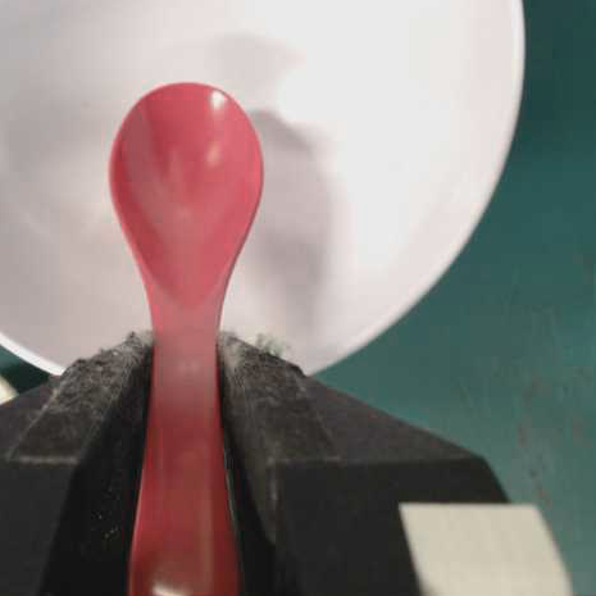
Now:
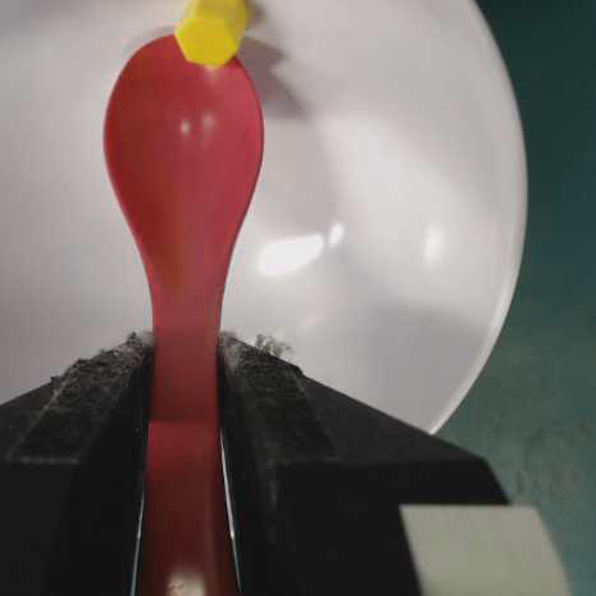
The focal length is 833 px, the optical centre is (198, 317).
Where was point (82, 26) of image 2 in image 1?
out of view
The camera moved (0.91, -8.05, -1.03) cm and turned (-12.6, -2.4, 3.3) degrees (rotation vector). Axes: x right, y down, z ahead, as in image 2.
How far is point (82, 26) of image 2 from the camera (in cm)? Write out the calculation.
Same point in image 1: out of view, so can't triangulate
Depth: about 20.0 cm
